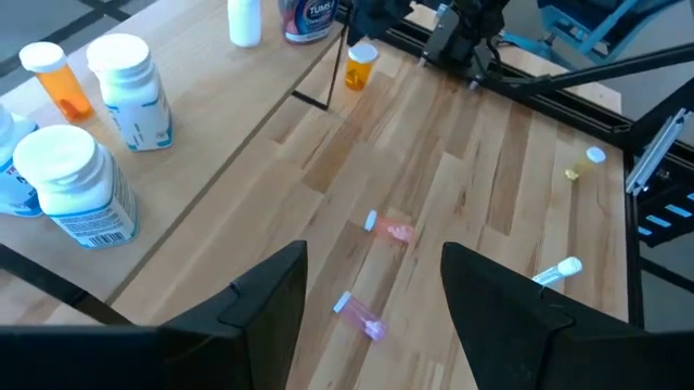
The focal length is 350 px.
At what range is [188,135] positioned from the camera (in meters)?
0.320

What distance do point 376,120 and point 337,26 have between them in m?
0.173

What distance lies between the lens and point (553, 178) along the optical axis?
592 mm

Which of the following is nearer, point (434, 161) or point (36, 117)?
point (36, 117)

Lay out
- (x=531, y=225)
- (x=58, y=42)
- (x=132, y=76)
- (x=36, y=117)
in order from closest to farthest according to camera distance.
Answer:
(x=132, y=76)
(x=36, y=117)
(x=531, y=225)
(x=58, y=42)

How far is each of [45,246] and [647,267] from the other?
2144 mm

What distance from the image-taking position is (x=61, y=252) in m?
0.249

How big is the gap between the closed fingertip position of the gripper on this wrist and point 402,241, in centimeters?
37.4

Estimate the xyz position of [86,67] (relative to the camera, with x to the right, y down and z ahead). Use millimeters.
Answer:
(-255, -126, 336)

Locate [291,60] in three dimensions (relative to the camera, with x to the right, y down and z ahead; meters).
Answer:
(-0.066, -0.157, 0.398)

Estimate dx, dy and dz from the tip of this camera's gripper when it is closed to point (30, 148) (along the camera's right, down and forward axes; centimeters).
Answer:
(-19.1, -4.7, 8.8)

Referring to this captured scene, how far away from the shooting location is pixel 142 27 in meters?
0.378

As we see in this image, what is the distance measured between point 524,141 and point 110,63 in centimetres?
61.4

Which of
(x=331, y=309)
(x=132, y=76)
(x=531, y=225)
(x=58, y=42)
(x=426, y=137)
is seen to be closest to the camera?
(x=132, y=76)

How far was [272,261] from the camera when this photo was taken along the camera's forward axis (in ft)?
0.289

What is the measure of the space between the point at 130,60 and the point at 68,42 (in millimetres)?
1843

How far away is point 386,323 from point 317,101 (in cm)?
36.1

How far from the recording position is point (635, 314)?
19.21 inches

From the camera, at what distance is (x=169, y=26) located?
388 millimetres

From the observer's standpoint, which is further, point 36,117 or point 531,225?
point 531,225

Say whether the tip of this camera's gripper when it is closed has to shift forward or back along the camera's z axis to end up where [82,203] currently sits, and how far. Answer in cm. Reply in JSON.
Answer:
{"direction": "forward", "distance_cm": 10.2}

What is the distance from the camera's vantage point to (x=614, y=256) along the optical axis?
1.748 ft

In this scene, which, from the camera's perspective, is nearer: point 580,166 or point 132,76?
point 132,76

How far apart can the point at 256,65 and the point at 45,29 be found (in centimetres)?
187.1

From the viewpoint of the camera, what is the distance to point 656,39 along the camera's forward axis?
1.854 metres

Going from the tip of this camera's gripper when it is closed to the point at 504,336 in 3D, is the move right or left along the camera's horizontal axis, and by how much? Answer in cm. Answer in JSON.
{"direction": "right", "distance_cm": 2.2}

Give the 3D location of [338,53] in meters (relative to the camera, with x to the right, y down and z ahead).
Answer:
(-0.019, -0.263, 0.637)
